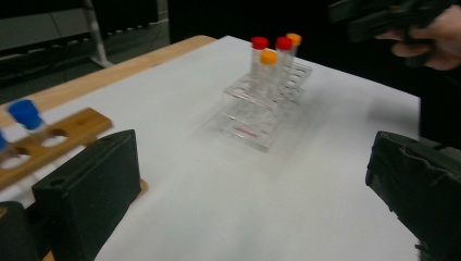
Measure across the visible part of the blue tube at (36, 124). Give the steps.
Actual span ≈ 4.4 cm
Endpoints: (15, 101), (55, 144)
Span in the image = √((55 − 15)² + (144 − 101)²) = 59 px
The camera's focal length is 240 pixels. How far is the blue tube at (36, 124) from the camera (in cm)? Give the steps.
Depth = focal length × actual span ÷ span in the image = 240 × 4.4 ÷ 59 = 17.9 cm
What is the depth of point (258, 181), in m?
0.293
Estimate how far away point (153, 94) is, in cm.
42.0
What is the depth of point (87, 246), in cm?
6.2
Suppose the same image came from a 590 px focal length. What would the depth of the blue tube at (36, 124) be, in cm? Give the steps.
Depth = focal length × actual span ÷ span in the image = 590 × 4.4 ÷ 59 = 44.0 cm
